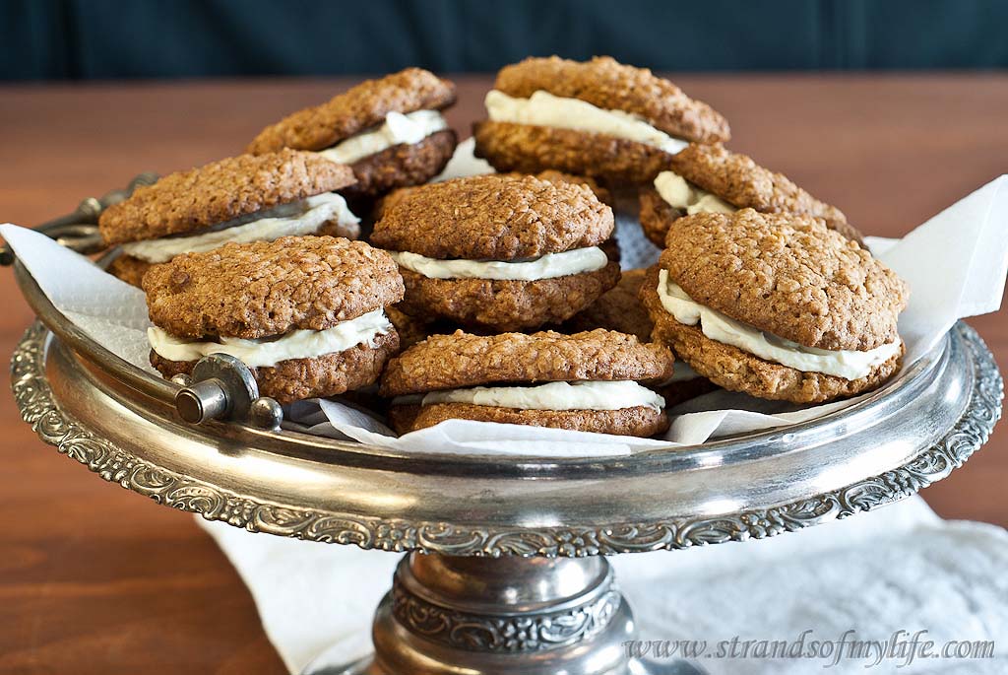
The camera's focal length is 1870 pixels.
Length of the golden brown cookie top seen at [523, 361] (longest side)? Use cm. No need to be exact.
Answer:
Roughly 7cm.
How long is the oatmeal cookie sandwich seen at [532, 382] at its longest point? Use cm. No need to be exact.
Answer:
Roughly 7cm.
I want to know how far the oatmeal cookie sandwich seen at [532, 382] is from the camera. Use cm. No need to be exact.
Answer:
Roughly 47cm.
